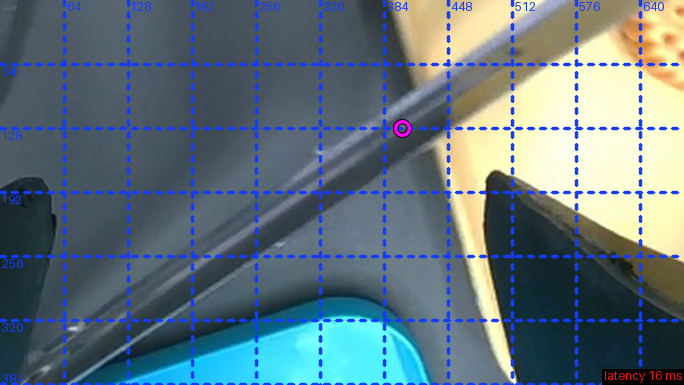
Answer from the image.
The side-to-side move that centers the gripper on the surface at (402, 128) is 4 cm to the right.
